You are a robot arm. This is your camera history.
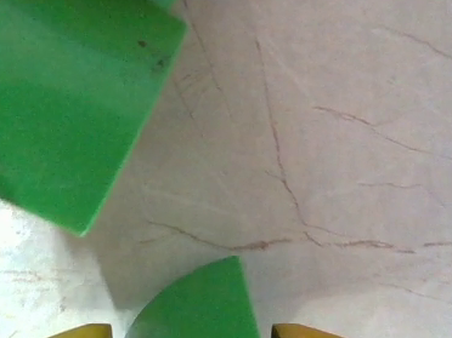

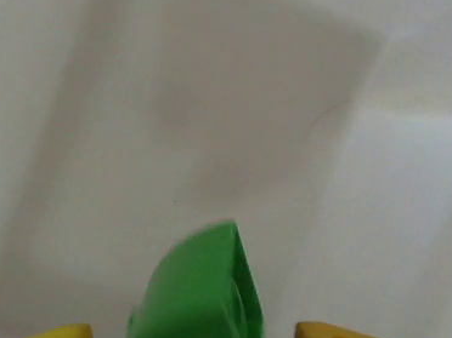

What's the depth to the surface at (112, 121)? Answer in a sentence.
The surface at (112, 121) is at a depth of 15.9 cm.
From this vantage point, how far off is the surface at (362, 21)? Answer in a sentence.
The z-distance from the camera to the surface at (362, 21) is 16.8 cm.
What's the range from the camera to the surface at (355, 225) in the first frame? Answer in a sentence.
The surface at (355, 225) in the first frame has a depth from the camera of 10.2 cm.
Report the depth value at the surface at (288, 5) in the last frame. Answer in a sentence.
Along the camera's viewing axis, the surface at (288, 5) in the last frame is 16.3 cm out.
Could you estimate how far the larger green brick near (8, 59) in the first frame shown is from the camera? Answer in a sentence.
The distance between the lens and the larger green brick near (8, 59) in the first frame shown is 5.4 cm.
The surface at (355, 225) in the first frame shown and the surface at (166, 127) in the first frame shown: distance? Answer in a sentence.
The segment joining the surface at (355, 225) in the first frame shown and the surface at (166, 127) in the first frame shown has a length of 4.5 cm.
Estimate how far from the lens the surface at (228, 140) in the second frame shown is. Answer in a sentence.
The estimated depth of the surface at (228, 140) in the second frame shown from the camera is 16.6 cm.
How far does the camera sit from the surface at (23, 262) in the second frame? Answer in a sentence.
The picture puts the surface at (23, 262) in the second frame at a depth of 16.3 cm.
